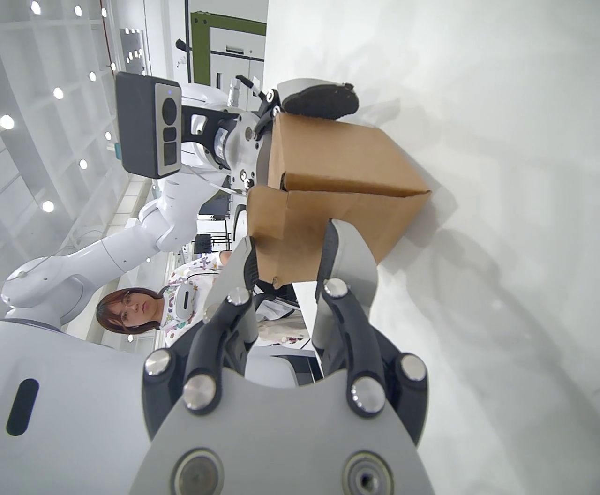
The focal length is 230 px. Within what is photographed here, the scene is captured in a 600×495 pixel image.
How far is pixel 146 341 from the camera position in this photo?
12.751ft

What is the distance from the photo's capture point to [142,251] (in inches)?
18.96

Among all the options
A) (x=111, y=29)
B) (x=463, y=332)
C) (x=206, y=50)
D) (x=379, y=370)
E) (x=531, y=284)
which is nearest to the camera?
(x=379, y=370)

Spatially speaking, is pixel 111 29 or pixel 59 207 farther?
pixel 111 29

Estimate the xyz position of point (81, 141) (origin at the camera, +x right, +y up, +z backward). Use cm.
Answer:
(-428.6, 181.3, -413.6)

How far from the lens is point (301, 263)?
0.451 feet

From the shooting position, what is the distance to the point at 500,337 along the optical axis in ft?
0.324

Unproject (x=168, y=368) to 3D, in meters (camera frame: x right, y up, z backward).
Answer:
(-0.038, -0.040, -0.063)

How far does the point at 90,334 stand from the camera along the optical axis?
10.419 feet

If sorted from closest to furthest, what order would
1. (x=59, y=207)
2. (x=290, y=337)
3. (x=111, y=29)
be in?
(x=290, y=337)
(x=59, y=207)
(x=111, y=29)

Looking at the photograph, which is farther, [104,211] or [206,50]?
[104,211]

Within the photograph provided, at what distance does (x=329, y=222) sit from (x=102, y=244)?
56.3 cm

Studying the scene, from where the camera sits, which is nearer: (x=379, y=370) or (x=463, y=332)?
(x=379, y=370)

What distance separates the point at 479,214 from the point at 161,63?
657.1cm

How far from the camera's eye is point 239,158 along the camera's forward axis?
0.666 feet

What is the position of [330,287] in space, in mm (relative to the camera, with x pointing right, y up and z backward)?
(12, -20, -84)

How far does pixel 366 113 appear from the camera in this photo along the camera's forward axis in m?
0.186

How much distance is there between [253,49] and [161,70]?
5130mm

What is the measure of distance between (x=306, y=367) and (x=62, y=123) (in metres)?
5.747

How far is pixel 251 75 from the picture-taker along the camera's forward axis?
132.1cm

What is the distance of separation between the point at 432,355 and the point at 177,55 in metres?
6.198

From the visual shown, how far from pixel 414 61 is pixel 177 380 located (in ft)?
0.659

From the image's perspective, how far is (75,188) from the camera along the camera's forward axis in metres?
4.056
